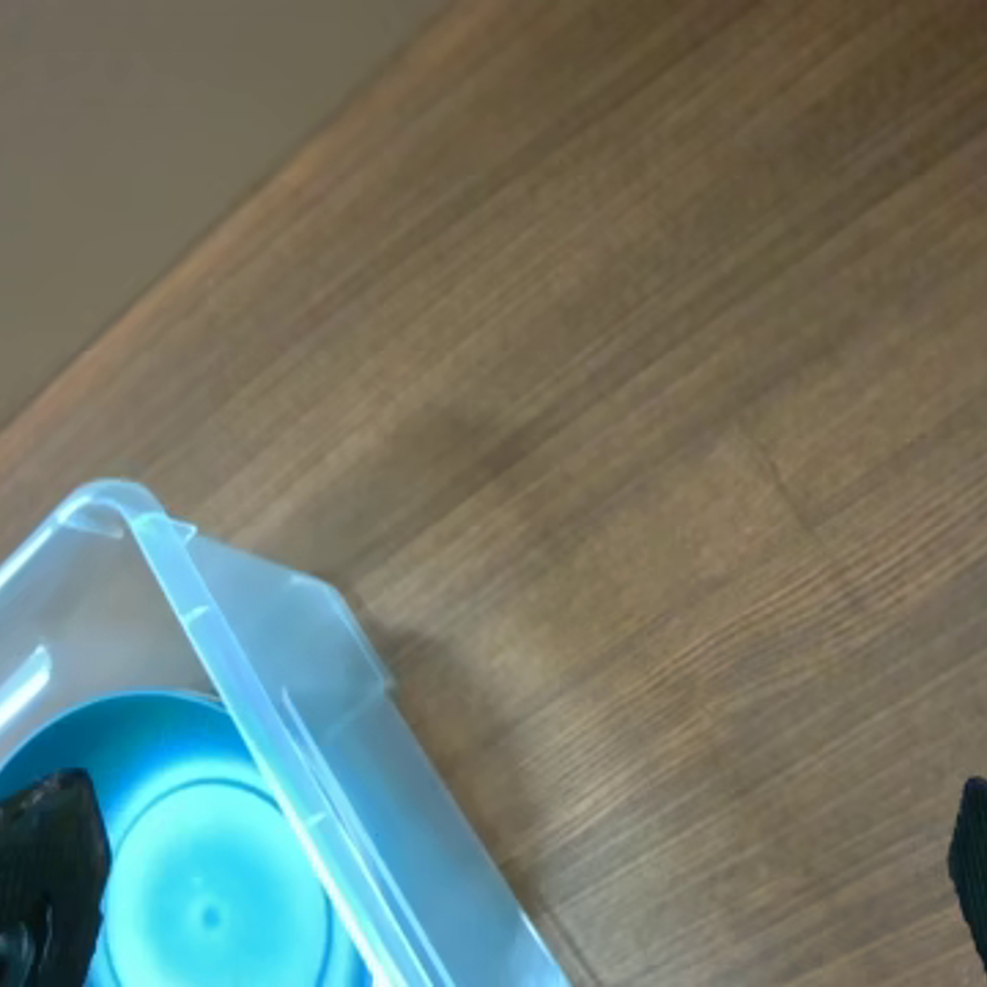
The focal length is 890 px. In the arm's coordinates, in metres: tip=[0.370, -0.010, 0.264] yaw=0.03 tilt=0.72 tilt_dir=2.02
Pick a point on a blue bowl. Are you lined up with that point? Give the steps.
Blue bowl: at (220, 917)
Where the gripper would land if lowered vertically: (790, 726)
Error right in the picture ≈ -0.239 m
Error up in the picture ≈ -0.083 m
Picture right, in the arm's axes = (cos(yaw), sin(yaw)) = (cos(0.03), sin(0.03)) = (1.000, 0.030)
Picture up, in the arm's axes = (-sin(yaw), cos(yaw)) = (-0.030, 1.000)
Move = error right × picture right + error up × picture up = -0.239 × (1.000, 0.030) + (-0.083) × (-0.030, 1.000) = (-0.237, -0.090) m
New position = tip + move = (0.370, -0.010) + (-0.237, -0.090) = (0.133, -0.100) m
Length of the move = √((-0.237)² + (-0.090)²) = 0.254 m
Lined up (within 0.02 m)? 0.254 ≥ 0.02, so no
